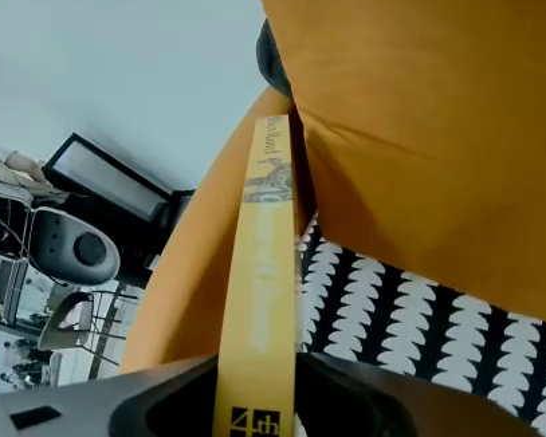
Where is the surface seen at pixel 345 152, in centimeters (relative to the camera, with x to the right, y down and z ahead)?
(7.5, -7.0, 20.5)

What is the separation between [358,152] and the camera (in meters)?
0.19

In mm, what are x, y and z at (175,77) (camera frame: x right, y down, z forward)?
(-271, -414, 501)

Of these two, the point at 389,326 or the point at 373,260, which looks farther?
the point at 373,260

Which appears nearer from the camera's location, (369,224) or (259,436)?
(259,436)

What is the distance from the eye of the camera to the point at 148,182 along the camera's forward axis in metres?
1.51

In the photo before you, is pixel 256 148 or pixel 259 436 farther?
pixel 256 148

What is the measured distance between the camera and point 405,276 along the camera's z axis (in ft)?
0.75

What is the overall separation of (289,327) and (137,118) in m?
1.02

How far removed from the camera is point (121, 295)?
142.3 centimetres

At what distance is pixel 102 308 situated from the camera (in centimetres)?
139.0

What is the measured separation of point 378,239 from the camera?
9.16 inches

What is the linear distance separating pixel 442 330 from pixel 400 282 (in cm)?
7.9

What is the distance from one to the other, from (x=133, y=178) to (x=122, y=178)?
8.4cm

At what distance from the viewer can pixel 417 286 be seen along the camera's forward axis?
21.5 cm

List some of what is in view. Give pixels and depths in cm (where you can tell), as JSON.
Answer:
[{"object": "book", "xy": [258, 278], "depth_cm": 9.6}, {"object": "orange cushion", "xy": [482, 103]}]

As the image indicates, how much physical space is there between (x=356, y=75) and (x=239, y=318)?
0.20 m

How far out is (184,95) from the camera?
56.6 centimetres
